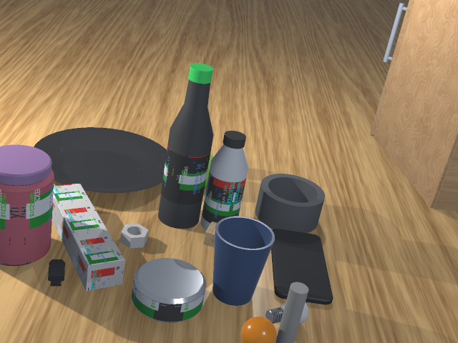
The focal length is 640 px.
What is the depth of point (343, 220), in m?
1.008
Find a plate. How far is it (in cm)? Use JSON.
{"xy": [104, 159], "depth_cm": 104.5}
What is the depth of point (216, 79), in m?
1.495
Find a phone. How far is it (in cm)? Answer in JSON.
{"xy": [300, 265], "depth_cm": 86.3}
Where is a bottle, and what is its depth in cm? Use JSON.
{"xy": [225, 180], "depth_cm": 87.1}
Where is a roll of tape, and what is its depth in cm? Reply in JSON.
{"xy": [286, 210], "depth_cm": 92.9}
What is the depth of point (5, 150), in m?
0.761
